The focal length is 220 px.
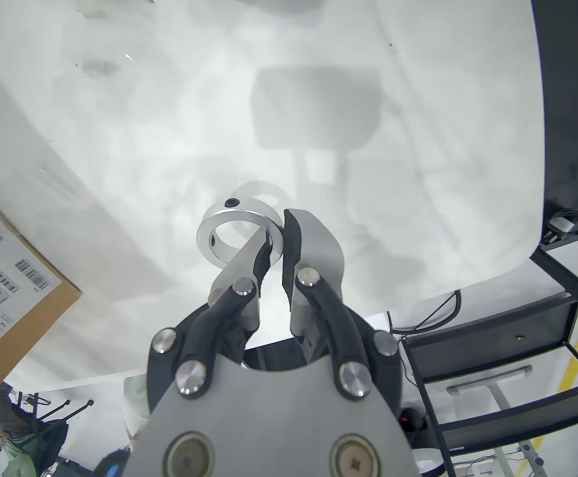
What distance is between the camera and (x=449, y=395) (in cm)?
121.3

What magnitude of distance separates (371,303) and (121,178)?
8.95 inches

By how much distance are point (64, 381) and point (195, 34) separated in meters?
0.589

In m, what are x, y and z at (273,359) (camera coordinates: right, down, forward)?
(-0.018, 0.356, 0.591)

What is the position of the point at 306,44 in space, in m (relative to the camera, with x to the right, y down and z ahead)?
(0.014, -0.096, 0.105)

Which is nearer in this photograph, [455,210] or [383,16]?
[383,16]

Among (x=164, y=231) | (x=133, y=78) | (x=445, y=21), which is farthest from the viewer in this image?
(x=164, y=231)

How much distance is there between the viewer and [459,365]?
100.1 centimetres

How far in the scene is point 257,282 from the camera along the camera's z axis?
9.0cm

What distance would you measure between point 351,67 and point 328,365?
135mm

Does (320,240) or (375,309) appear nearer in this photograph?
(320,240)

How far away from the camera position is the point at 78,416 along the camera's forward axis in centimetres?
203.0

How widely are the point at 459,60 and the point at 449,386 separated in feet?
5.705

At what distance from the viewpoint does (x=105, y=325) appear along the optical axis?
25.3 centimetres

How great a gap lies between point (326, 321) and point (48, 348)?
46.5 centimetres

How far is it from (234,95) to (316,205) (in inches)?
3.29

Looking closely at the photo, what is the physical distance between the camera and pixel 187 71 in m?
0.115

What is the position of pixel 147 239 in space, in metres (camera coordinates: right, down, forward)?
(-0.111, 0.006, 0.179)

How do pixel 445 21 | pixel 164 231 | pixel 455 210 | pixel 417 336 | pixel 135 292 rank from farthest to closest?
pixel 417 336
pixel 135 292
pixel 164 231
pixel 455 210
pixel 445 21

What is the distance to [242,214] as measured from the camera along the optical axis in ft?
0.387

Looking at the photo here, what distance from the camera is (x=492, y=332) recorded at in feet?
2.952

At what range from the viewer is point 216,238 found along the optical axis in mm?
137

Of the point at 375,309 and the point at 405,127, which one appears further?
the point at 375,309
